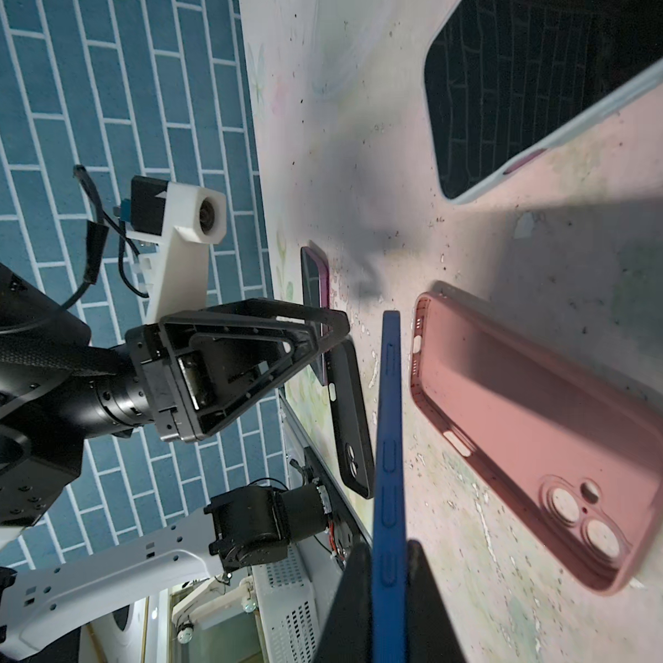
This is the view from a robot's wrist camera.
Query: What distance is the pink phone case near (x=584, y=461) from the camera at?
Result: 151 mm.
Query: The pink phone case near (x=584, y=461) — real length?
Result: 153 mm.
